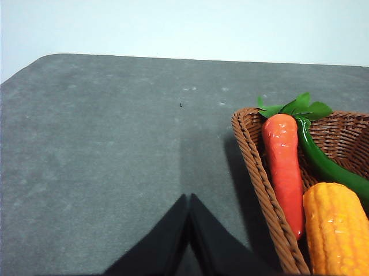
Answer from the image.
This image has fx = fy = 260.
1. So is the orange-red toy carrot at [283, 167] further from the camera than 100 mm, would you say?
Yes
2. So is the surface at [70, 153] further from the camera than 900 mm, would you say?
No
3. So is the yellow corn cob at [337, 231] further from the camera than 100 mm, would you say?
Yes
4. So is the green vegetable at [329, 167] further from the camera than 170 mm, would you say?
Yes
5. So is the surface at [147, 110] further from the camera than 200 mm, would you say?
Yes
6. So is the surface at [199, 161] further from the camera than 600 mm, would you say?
No
